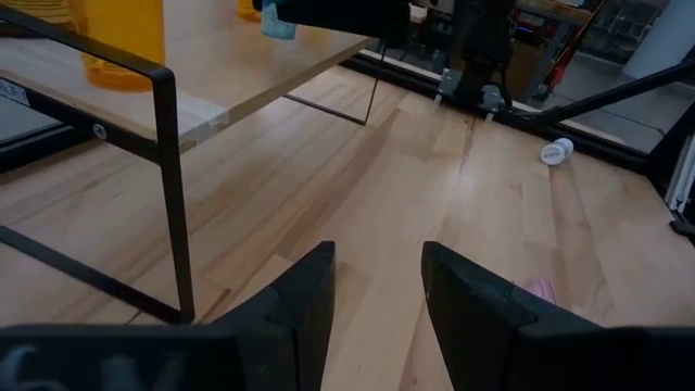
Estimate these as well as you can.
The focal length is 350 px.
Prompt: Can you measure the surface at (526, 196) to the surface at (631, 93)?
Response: approximately 12.6in

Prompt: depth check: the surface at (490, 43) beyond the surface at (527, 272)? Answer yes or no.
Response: yes

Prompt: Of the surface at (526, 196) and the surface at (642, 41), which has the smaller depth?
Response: the surface at (526, 196)

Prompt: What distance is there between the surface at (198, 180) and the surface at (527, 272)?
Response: approximately 14.3in

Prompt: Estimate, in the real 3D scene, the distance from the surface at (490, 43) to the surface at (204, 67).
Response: approximately 22.0in

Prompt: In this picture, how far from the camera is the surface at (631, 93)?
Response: approximately 24.0in

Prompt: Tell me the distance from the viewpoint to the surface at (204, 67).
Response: approximately 9.2in

